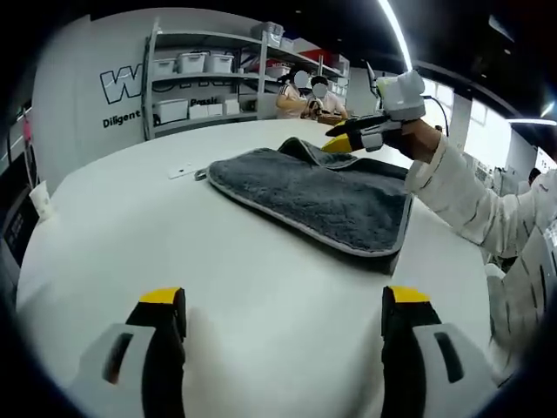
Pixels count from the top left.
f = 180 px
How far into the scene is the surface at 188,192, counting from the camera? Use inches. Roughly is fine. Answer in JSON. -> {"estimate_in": 11}
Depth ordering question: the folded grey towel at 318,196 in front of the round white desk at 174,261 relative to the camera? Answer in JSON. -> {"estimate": false}
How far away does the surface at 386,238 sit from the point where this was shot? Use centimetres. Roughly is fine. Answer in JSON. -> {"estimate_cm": 17}
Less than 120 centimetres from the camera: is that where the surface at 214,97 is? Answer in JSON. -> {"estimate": false}
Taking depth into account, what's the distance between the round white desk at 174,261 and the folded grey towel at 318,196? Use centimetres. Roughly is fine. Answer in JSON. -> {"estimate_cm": 19}
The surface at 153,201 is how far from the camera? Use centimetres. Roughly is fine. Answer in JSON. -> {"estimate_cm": 25}
